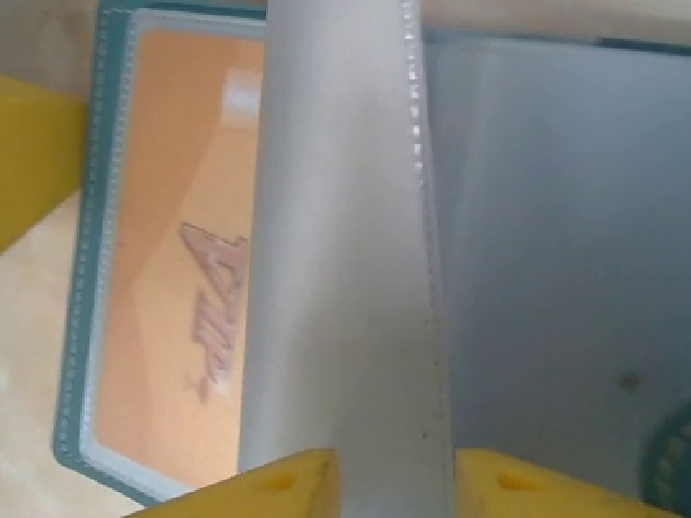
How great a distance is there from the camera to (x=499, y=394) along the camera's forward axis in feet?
0.344

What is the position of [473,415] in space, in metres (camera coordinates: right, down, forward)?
(0.021, 0.026, 0.107)

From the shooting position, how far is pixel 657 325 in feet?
0.300

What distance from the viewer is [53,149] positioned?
13.1cm

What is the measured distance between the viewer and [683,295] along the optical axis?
8.9 cm

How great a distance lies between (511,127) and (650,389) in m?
0.045

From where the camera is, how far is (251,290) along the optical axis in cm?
11.7

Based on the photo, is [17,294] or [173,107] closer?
[173,107]

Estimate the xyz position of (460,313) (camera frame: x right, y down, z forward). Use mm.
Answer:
(19, 9, 107)

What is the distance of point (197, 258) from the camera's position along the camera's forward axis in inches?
5.04

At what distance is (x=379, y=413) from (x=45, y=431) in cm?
9.9

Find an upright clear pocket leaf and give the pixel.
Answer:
(353,248)

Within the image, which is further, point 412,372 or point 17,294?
point 17,294

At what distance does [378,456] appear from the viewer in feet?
0.347

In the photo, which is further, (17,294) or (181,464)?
(17,294)

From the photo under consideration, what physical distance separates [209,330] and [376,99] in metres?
0.056

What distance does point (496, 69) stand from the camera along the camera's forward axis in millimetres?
101
